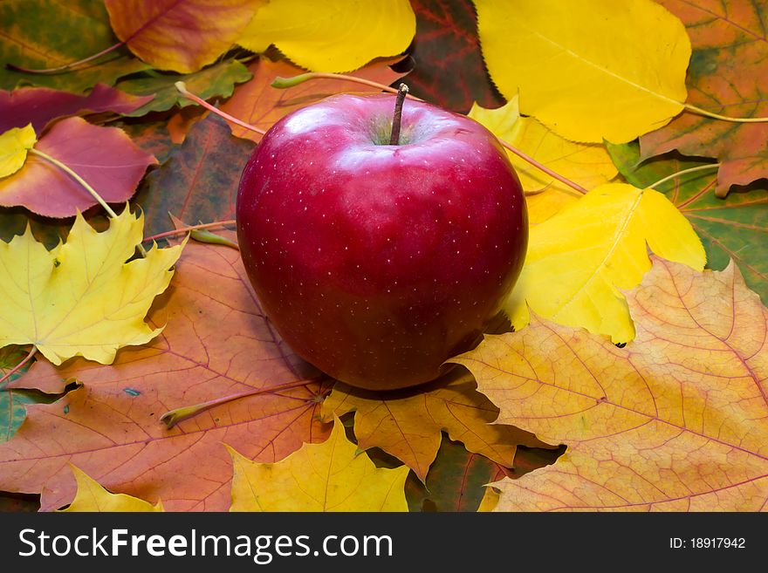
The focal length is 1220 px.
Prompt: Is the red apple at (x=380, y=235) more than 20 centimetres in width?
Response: No.

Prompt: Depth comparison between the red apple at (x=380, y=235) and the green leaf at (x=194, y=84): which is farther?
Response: The green leaf.

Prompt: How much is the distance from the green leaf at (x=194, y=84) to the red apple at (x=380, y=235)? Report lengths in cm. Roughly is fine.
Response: 15 centimetres.

